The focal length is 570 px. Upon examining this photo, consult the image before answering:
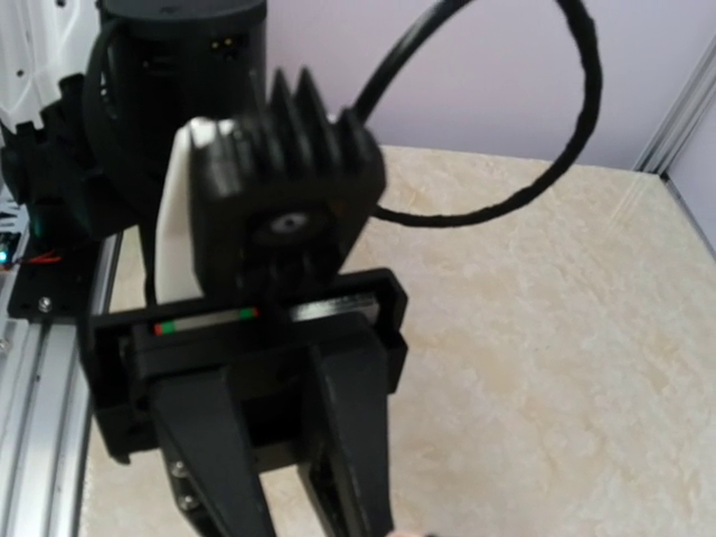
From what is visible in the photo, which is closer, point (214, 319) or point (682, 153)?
point (214, 319)

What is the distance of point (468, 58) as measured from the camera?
668mm

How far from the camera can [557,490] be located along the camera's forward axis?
1.394 ft

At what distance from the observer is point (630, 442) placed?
46.6 centimetres

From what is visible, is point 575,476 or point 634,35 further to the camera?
point 634,35

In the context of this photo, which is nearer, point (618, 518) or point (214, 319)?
point (214, 319)

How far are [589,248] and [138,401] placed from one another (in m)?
0.59

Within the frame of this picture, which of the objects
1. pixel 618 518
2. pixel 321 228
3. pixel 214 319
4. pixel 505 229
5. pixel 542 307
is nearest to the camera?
pixel 321 228

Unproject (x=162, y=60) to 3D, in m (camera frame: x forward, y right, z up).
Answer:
(0.170, -0.060, 0.066)

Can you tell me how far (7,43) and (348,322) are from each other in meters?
0.31

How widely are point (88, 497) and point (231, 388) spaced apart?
29.0 cm

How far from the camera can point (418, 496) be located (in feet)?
1.33

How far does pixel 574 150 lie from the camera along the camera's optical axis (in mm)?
191

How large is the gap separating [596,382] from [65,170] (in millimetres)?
469

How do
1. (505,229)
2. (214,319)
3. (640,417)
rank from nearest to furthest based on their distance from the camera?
(214,319)
(640,417)
(505,229)

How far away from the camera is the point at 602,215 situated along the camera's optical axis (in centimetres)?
68.3

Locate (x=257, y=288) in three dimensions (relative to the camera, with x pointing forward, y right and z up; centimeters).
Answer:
(12.6, -2.1, -0.4)

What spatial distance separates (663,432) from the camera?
1.572 feet

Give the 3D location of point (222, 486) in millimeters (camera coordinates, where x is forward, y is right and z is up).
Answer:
(128, -31, -51)

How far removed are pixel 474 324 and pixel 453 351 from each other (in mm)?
41

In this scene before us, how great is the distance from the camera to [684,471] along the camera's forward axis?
0.46 m

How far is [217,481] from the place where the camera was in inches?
5.04
